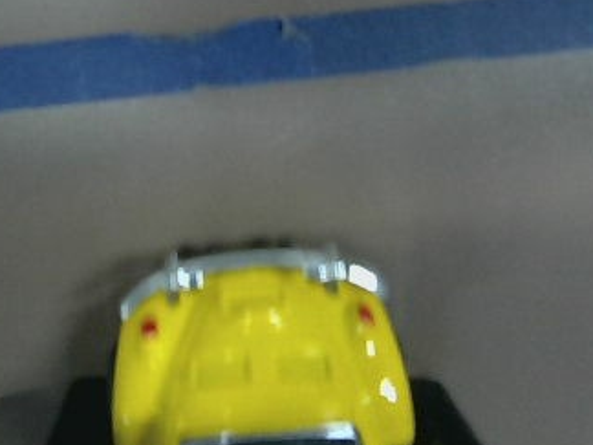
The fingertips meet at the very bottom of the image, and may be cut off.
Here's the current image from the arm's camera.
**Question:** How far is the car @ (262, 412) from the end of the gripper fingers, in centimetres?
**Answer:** Around 3.7cm to the car @ (262, 412).

